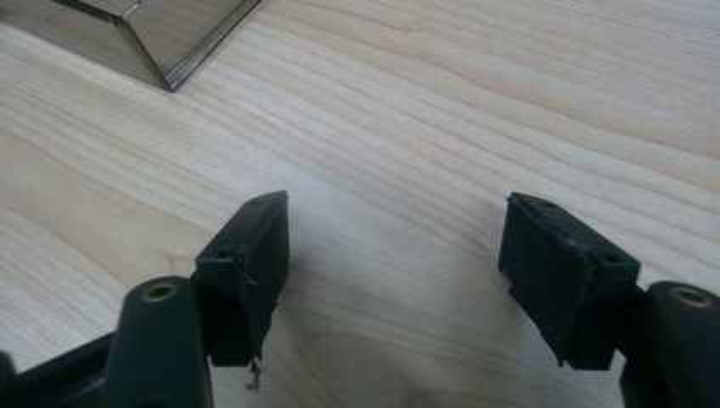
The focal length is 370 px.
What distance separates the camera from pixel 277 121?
0.14 m

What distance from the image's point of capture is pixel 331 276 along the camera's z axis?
106mm

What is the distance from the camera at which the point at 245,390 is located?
0.301ft

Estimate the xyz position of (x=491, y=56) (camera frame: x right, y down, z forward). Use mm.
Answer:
(55, -61, 152)

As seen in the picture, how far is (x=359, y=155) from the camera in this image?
0.13 meters

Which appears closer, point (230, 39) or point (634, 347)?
point (634, 347)

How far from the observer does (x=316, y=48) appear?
0.15 meters

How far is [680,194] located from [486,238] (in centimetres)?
6.9

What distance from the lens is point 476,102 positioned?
0.460 feet

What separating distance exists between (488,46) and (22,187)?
179mm

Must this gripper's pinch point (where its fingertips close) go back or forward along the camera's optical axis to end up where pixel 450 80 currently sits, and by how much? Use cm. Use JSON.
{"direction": "forward", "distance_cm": 3.3}

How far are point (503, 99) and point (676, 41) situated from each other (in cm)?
8.9

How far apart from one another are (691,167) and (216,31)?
18.9 centimetres

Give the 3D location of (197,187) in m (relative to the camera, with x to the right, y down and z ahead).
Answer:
(-0.053, -0.005, 0.121)

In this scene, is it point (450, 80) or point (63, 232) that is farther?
point (450, 80)

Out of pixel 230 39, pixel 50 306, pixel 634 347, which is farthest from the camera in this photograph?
pixel 230 39

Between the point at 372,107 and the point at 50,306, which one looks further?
the point at 372,107

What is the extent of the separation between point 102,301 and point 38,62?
4.51 inches

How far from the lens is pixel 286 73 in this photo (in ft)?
0.48

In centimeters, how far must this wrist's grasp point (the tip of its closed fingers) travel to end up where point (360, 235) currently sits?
0.9

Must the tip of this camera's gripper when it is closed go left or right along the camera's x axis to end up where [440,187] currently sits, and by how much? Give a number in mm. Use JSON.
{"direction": "right", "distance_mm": 18}

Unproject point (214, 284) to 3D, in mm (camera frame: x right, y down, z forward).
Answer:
(-25, 14, 64)

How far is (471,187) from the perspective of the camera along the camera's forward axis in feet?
0.40

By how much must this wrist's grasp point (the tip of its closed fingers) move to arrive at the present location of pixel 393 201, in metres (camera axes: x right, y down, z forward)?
(0.002, -0.007, 0.006)

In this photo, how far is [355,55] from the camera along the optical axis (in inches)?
5.99

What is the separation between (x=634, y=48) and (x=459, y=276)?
0.13 meters

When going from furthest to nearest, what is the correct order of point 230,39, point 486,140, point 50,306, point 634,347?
point 230,39 → point 486,140 → point 50,306 → point 634,347
